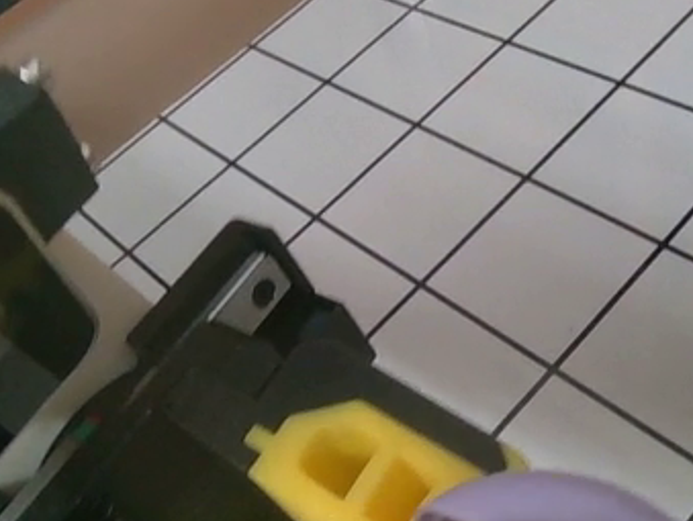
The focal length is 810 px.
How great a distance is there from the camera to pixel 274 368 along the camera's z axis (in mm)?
133

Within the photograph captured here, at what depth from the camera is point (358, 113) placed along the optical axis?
601mm

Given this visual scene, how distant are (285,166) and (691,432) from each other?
33.3 cm

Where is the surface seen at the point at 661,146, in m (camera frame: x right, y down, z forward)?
(0.195, -0.071, 0.492)

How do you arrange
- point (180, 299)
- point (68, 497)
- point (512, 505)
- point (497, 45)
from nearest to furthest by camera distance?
point (512, 505), point (68, 497), point (180, 299), point (497, 45)

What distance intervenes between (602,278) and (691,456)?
11.4 cm

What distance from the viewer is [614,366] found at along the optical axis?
1.346 feet

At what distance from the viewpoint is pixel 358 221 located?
53.2cm

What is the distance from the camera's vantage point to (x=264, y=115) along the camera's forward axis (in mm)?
634

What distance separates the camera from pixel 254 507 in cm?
12.8

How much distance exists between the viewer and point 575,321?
1.424 feet

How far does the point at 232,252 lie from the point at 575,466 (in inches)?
11.13

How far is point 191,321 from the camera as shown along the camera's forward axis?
5.91 inches

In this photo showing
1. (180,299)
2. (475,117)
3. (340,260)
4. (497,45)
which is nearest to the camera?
(180,299)

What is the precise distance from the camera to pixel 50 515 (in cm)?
12.9

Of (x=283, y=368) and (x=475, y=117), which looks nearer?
(x=283, y=368)

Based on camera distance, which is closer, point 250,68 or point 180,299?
point 180,299

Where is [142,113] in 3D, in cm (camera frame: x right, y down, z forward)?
(-17.3, -12.5, 69.9)

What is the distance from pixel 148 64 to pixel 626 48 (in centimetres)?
40.0

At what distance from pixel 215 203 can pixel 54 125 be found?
48.1 centimetres

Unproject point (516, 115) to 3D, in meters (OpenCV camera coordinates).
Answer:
(0.116, -0.099, 0.549)

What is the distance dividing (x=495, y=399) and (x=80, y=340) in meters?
0.334
